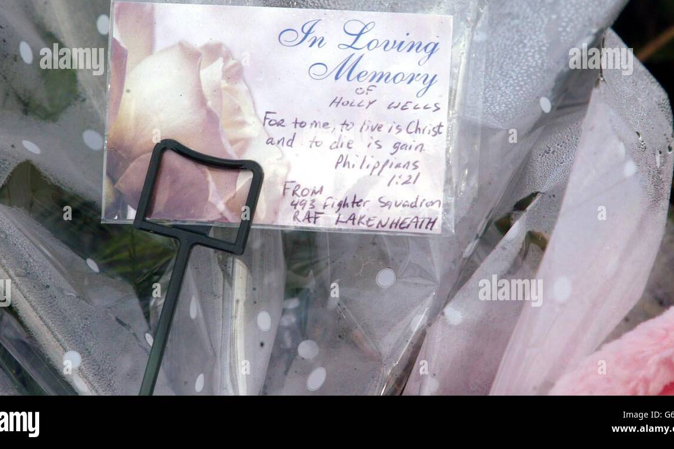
The black plastic card holder at column 186, row 238 and the white card at column 285, row 113 are 4 centimeters apart.
Seen from the camera, the white card lies at a depth of 21 centimeters.
The longest measurement of the white card is around 9 centimeters.
